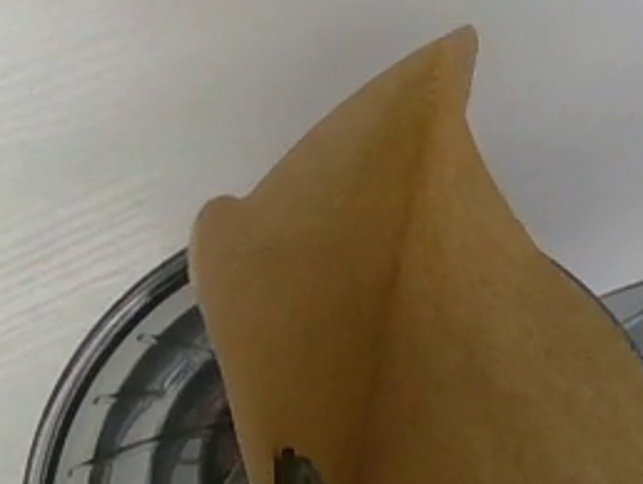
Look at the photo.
Q1. What's the z-distance of the spot at <280, 482> from the camera, in meters? Tell me briefly.
A1. Approximately 0.126 metres.

Q2. What's the z-distance of the spot at <335, 53> from the camera, in meters? Tell me briefly.
A2. Approximately 0.357 metres.

Q3. What's the z-distance of the spot at <123, 51> from the camera, in meters? Tell me briefly.
A3. Approximately 0.350 metres.

Q4. What's the z-distance of the spot at <514, 475> from the camera, in meters? Tell me briefly.
A4. Approximately 0.145 metres.

Q5. What's the z-distance of the spot at <320, 392> from the camera, in meters? Tell me briefly.
A5. Approximately 0.145 metres.

